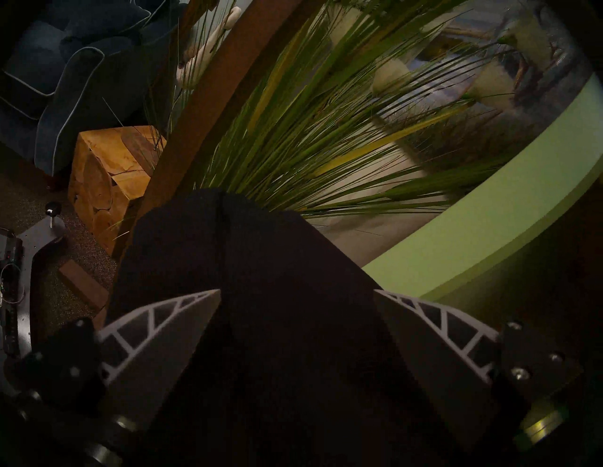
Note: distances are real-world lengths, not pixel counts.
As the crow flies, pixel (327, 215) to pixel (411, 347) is 52.9 cm.
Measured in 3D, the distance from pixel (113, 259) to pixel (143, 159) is 41.5 cm.
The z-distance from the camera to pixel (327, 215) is 60.0 cm.
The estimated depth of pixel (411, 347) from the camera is 7.9 cm.
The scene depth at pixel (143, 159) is 78.9 cm.
